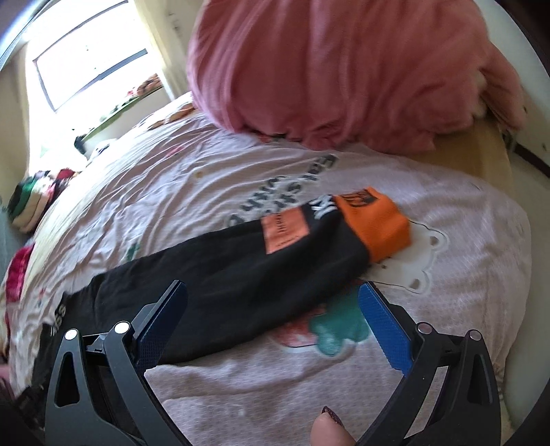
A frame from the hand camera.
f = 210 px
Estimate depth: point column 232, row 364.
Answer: 12.6 cm
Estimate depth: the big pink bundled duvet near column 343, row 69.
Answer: 17.5 cm
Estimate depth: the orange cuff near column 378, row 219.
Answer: 16.3 cm
